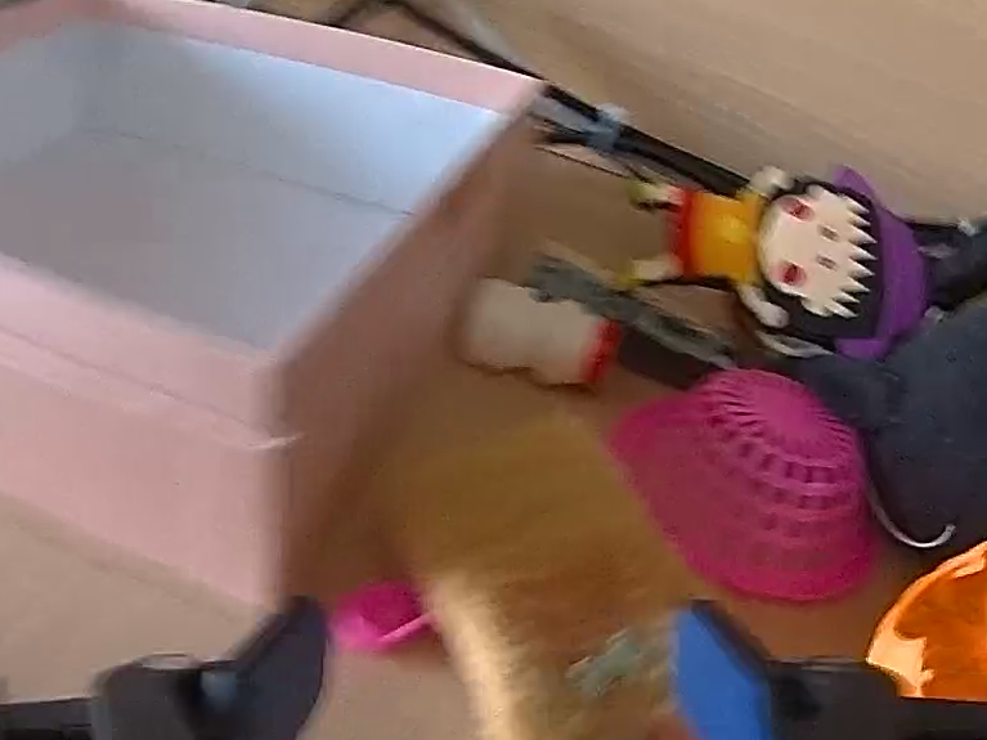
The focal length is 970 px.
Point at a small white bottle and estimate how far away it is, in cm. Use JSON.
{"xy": [535, 335], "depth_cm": 27.1}
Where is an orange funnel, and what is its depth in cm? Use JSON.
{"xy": [967, 611], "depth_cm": 20.0}
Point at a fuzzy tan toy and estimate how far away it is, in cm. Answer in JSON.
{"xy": [535, 541], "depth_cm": 18.1}
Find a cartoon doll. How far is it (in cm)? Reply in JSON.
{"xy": [806, 258], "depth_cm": 27.1}
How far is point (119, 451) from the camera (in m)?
0.173
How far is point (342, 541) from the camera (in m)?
0.214
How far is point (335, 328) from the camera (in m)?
0.174
